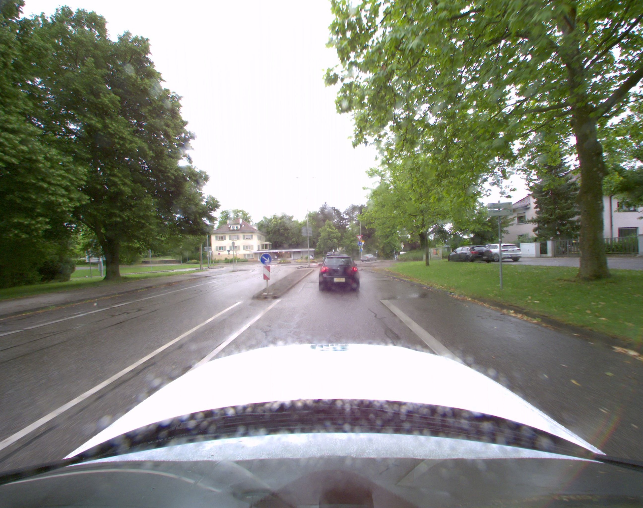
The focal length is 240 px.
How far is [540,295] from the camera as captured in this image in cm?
681

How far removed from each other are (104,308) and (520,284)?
14.2 metres

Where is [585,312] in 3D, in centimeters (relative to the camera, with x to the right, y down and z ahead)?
(554, 125, 513)

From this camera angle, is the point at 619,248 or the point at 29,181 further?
the point at 619,248

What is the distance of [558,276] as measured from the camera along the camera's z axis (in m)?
8.36

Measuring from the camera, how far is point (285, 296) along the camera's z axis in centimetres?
860

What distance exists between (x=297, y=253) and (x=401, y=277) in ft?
204

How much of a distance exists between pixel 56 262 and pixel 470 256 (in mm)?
37270

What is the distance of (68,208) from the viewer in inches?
409

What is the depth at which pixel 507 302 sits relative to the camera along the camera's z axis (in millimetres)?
6566

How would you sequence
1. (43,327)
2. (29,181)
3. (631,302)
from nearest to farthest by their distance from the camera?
(631,302) < (43,327) < (29,181)

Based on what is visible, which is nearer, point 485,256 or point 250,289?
point 250,289

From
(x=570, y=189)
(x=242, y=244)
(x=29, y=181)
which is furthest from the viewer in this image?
(x=242, y=244)

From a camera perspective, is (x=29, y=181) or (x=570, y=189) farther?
(x=570, y=189)

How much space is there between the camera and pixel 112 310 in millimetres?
7938

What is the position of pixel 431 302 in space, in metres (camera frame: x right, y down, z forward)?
(3.26, 1.52, 7.44)

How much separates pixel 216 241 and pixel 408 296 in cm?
7361

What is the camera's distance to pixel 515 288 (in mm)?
7712

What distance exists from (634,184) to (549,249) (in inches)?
308

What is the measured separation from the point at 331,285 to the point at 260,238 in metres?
72.2

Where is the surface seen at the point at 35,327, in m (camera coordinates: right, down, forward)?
(-7.57, 1.92, 6.26)

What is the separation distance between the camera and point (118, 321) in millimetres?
6059

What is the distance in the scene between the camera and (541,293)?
22.9 ft
